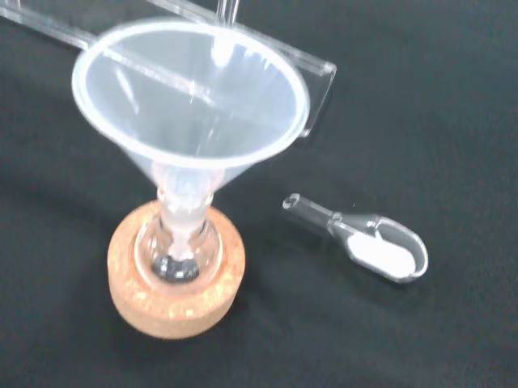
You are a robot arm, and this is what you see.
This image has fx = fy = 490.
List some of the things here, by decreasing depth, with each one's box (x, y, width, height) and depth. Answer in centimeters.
- glass weighing scoop: [282, 193, 146, 90], 34.1 cm
- white powder: [347, 233, 69, 46], 34.0 cm
- glass round-bottom flask: [134, 190, 89, 104], 26.4 cm
- round cork stand: [108, 200, 137, 139], 26.4 cm

